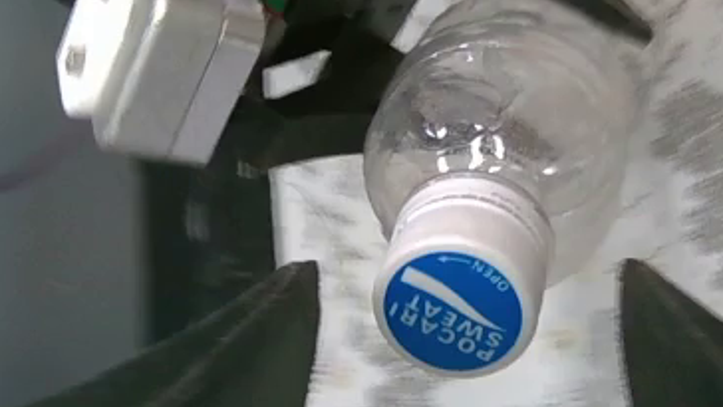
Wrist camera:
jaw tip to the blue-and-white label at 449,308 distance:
16 mm
